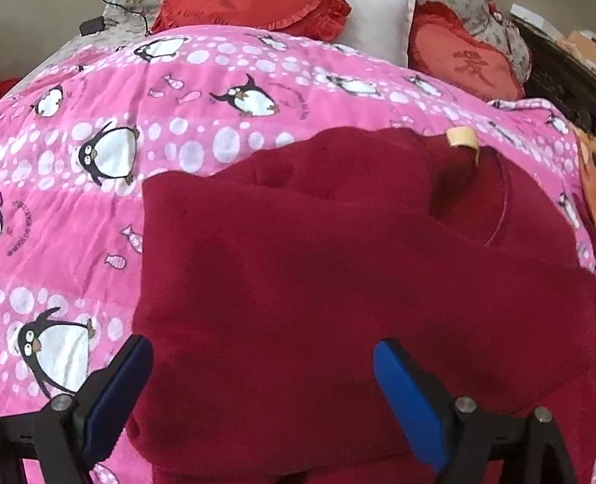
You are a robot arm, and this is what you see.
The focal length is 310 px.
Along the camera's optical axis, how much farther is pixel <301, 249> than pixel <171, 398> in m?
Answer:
Approximately 0.031m.
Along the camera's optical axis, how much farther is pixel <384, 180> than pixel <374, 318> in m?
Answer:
Approximately 0.031m.
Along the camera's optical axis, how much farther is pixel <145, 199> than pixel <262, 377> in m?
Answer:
Approximately 0.032m.
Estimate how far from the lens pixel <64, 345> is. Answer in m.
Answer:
Approximately 0.125m.
